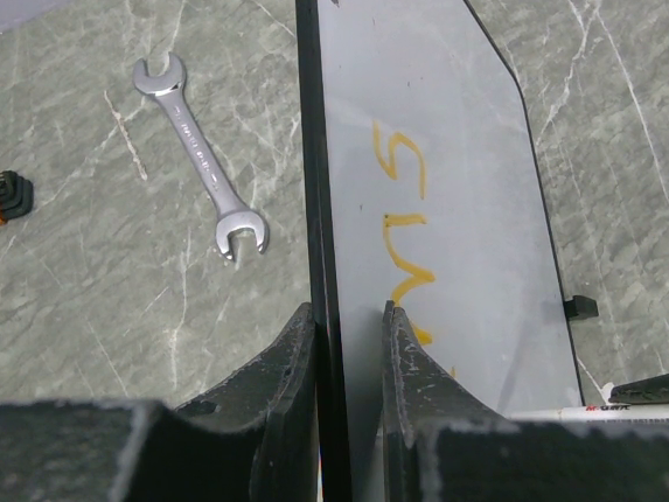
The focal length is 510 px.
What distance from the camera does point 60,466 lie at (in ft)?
0.111

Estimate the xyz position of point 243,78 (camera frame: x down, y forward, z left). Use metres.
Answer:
(-0.159, 0.476, 0.083)

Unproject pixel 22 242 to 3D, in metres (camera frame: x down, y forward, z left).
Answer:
(-0.007, 0.448, 0.262)

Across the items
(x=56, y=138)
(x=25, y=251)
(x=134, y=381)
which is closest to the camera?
(x=134, y=381)

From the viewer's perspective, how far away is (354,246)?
144mm

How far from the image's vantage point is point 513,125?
1.187ft

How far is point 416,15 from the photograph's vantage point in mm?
236

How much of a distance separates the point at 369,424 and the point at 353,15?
0.453 feet

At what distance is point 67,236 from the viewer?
0.446 m

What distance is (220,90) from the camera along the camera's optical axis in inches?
18.69

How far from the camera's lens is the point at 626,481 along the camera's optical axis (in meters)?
0.030

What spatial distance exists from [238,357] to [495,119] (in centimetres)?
25.8

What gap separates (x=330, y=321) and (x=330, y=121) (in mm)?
60

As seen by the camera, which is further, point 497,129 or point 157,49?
point 157,49

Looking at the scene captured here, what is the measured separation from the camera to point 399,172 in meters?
0.180

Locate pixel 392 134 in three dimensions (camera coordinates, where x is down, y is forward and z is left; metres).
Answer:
(-0.042, 0.183, -0.022)

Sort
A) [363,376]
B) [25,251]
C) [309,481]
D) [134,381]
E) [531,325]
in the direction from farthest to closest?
[25,251] > [134,381] > [531,325] > [363,376] > [309,481]

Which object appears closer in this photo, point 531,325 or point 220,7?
point 531,325

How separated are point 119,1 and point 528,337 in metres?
0.499

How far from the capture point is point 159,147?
462mm

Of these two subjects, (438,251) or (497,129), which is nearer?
(438,251)

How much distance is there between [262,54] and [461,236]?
1.122ft

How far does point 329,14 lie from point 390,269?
85mm
